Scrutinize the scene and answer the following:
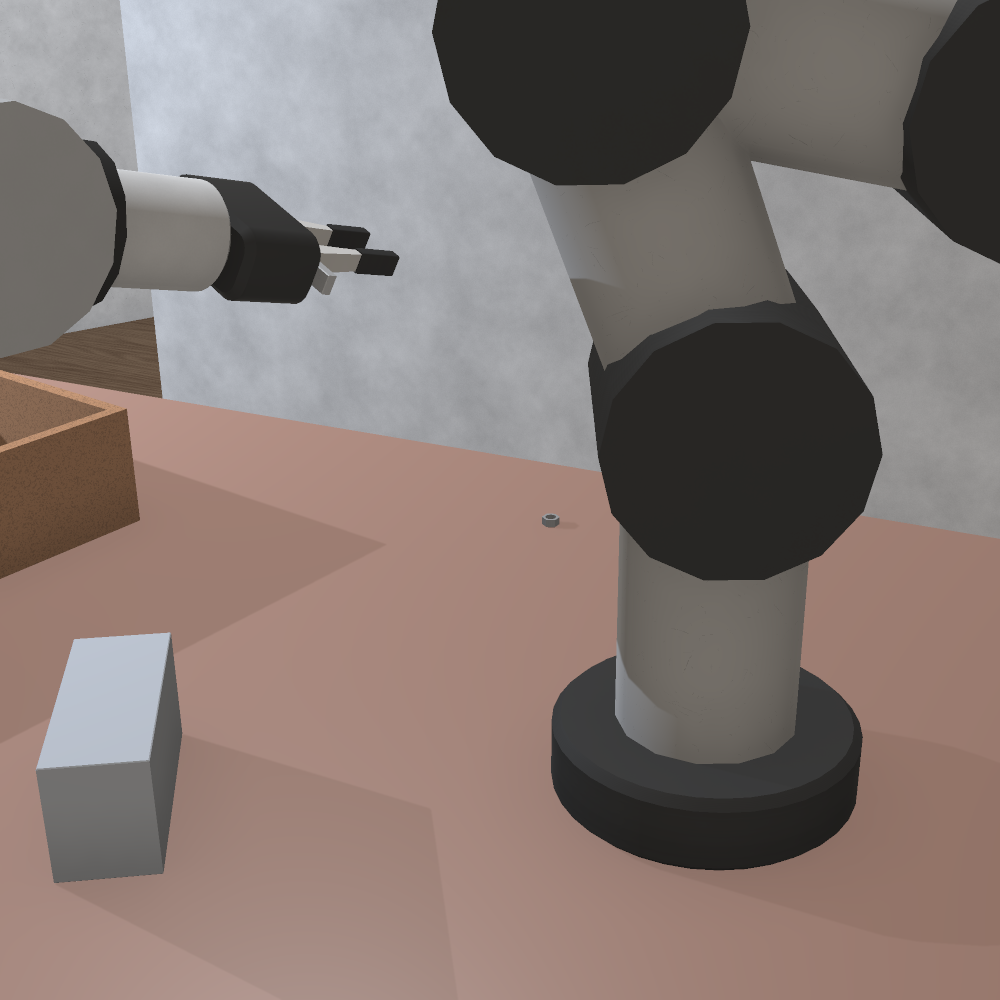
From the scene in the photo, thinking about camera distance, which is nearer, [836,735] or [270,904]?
[270,904]

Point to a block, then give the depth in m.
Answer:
[111, 759], 0.575 m

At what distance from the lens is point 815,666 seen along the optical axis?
0.745 meters

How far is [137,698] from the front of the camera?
2.024 feet

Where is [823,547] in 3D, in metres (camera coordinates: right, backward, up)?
(0.121, -0.544, -0.018)

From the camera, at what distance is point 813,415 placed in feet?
1.718

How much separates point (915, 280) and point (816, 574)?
0.442 metres

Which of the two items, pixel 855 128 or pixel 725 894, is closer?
pixel 855 128

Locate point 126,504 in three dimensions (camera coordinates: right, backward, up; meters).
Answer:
(-0.233, -0.910, -0.003)

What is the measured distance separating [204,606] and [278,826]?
0.216 metres

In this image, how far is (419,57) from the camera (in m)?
1.311

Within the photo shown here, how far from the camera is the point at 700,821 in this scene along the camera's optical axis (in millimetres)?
581

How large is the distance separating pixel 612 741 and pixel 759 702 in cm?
6.6

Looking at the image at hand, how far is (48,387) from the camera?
36.66 inches

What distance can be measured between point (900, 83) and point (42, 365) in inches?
130.93

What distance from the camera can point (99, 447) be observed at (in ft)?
2.896

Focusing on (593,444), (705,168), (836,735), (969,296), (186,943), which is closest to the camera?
(705,168)

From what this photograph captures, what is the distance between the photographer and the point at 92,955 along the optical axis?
21.70 inches
